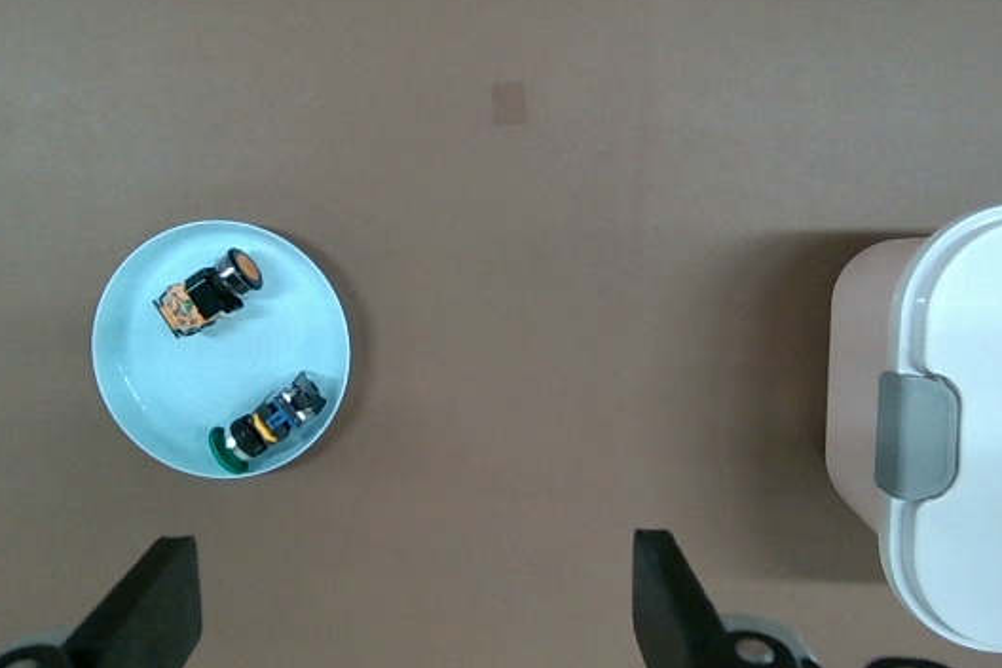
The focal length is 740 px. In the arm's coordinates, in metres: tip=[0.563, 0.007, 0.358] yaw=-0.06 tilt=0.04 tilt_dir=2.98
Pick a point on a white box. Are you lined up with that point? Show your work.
White box: at (993, 374)
Spot straight below the gripper: (471, 311)
Error right in the picture ≈ 0.268 m
Error up in the picture ≈ -0.016 m
Picture right, in the arm's axes = (cos(yaw), sin(yaw)) = (cos(-0.06), sin(-0.06)) = (0.998, -0.060)
Picture up, in the arm's axes = (-sin(yaw), cos(yaw)) = (0.060, 0.998)
Move = error right * picture right + error up * picture up = 0.268 * (0.998, -0.060) + (-0.016) * (0.060, 0.998) = (0.267, -0.032) m
New position = tip + move = (0.563, 0.007) + (0.267, -0.032) = (0.830, -0.025) m
Length of the move = sqrt(0.267^2 + (-0.032)^2) = 0.269 m
Lined up (within 0.02 m)? 0.269 >= 0.02, so no
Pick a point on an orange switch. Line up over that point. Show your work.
Orange switch: at (211, 293)
Spot straight below the gripper: (471, 311)
Error right in the picture ≈ -0.177 m
Error up in the picture ≈ 0.020 m
Picture right, in the arm's axes = (cos(yaw), sin(yaw)) = (cos(-0.06), sin(-0.06)) = (0.998, -0.060)
Picture up, in the arm's axes = (-sin(yaw), cos(yaw)) = (0.060, 0.998)
Move = error right * picture right + error up * picture up = -0.177 * (0.998, -0.060) + 0.020 * (0.060, 0.998) = (-0.175, 0.031) m
New position = tip + move = (0.563, 0.007) + (-0.175, 0.031) = (0.388, 0.038) m
Length of the move = sqrt((-0.175)^2 + 0.031^2) = 0.178 m
Lined up before the move (within 0.02 m)? 0.178 >= 0.02, so no
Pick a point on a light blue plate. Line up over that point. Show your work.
Light blue plate: at (139, 374)
Spot straight below the gripper: (471, 311)
Error right in the picture ≈ -0.247 m
Error up in the picture ≈ -0.043 m
Picture right, in the arm's axes = (cos(yaw), sin(yaw)) = (cos(-0.06), sin(-0.06)) = (0.998, -0.060)
Picture up, in the arm's axes = (-sin(yaw), cos(yaw)) = (0.060, 0.998)
Move = error right * picture right + error up * picture up = -0.247 * (0.998, -0.060) + (-0.043) * (0.060, 0.998) = (-0.249, -0.028) m
New position = tip + move = (0.563, 0.007) + (-0.249, -0.028) = (0.314, -0.021) m
Length of the move = sqrt((-0.249)^2 + (-0.028)^2) = 0.251 m
Lined up before the move (within 0.02 m)? 0.251 >= 0.02, so no
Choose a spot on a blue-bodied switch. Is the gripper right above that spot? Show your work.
Blue-bodied switch: at (274, 424)
Spot straight below the gripper: (471, 311)
Error right in the picture ≈ -0.136 m
Error up in the picture ≈ -0.070 m
Picture right, in the arm's axes = (cos(yaw), sin(yaw)) = (cos(-0.06), sin(-0.06)) = (0.998, -0.060)
Picture up, in the arm's axes = (-sin(yaw), cos(yaw)) = (0.060, 0.998)
Move = error right * picture right + error up * picture up = -0.136 * (0.998, -0.060) + (-0.070) * (0.060, 0.998) = (-0.140, -0.062) m
New position = tip + move = (0.563, 0.007) + (-0.140, -0.062) = (0.423, -0.055) m
Length of the move = sqrt((-0.140)^2 + (-0.062)^2) = 0.153 m
Lined up (within 0.02 m)? 0.153 >= 0.02, so no
